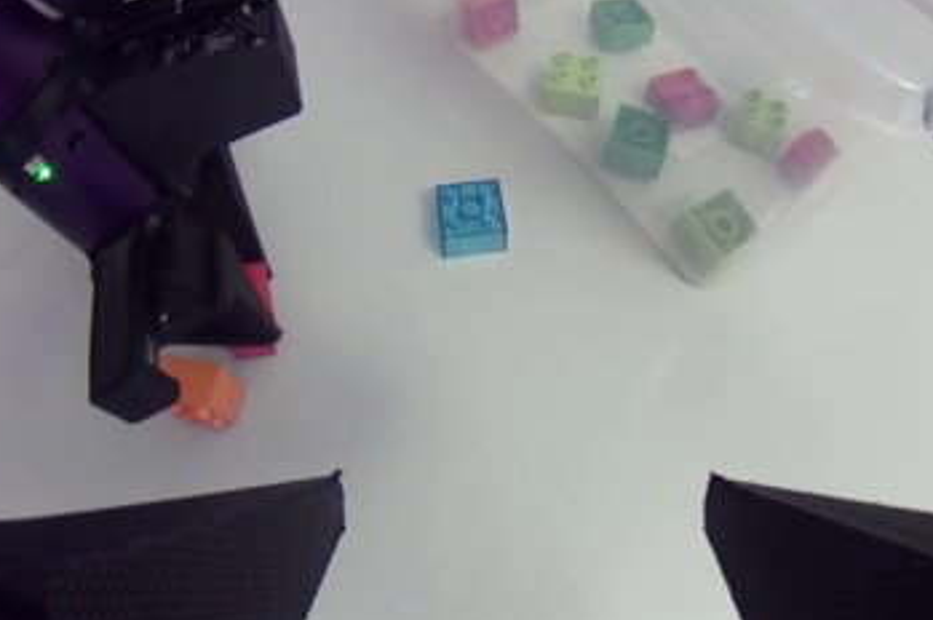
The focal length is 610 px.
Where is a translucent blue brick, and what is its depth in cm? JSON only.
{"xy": [469, 201], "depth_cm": 28.8}
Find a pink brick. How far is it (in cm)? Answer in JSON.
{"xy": [677, 94], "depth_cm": 21.5}
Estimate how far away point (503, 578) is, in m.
0.24
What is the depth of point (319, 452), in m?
0.25
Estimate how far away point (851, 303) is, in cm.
30.5
